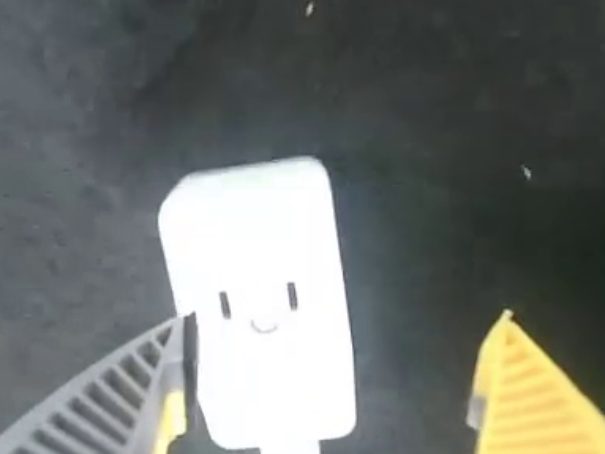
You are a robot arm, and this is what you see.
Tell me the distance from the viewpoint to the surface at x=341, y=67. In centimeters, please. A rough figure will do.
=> 14 centimeters
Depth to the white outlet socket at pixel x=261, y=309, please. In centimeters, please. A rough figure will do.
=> 13 centimeters
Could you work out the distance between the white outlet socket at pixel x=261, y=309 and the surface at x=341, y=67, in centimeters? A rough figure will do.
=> 5 centimeters
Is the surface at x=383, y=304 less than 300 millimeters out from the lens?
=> yes
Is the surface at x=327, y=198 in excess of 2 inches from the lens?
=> yes
